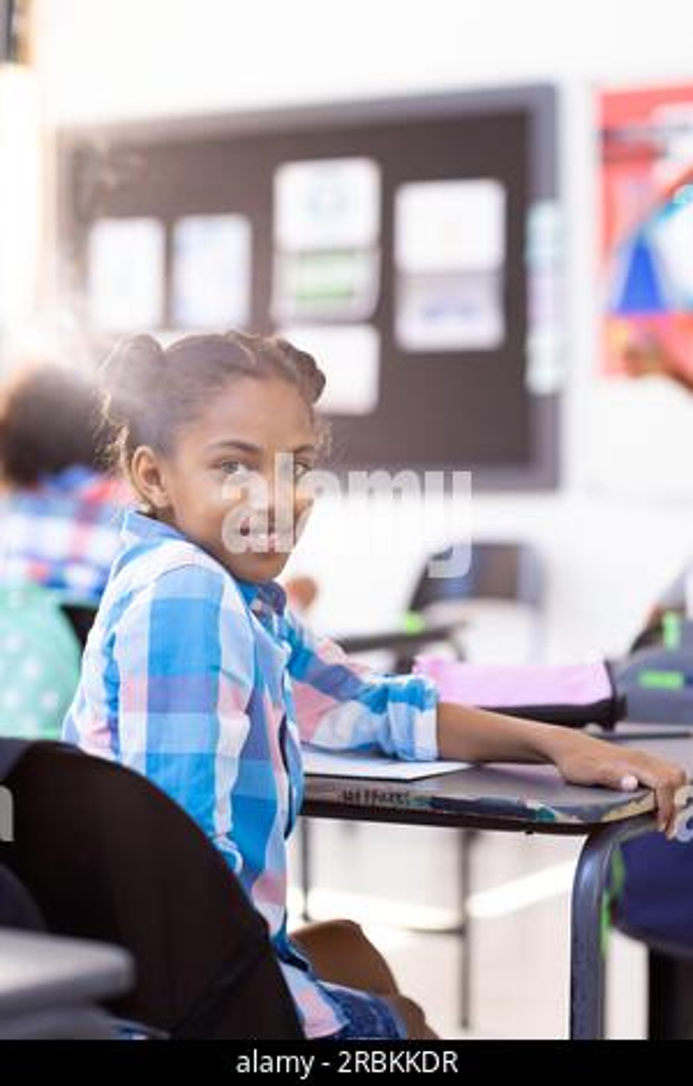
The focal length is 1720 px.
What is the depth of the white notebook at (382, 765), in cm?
148.8
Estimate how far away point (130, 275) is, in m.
5.414
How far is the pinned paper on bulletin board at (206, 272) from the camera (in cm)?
533.2
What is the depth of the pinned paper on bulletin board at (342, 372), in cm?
512.9
